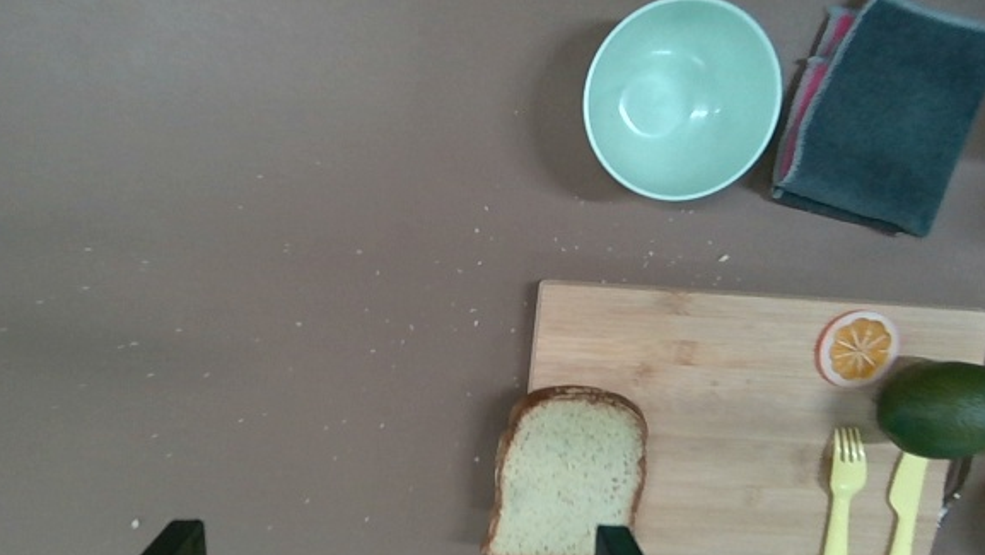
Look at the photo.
In the image, the sideways direction away from the green bowl at (681, 96) for the gripper is left.
To be in the horizontal centre of the wrist-camera image, the cutting board at (736, 400) would need to be nudged to the left.
best vertical move in the frame to get away from the green bowl at (681, 96): down
Along the image's vertical axis, the cutting board at (736, 400) is displaced from the green bowl at (681, 96) in this direction: down.
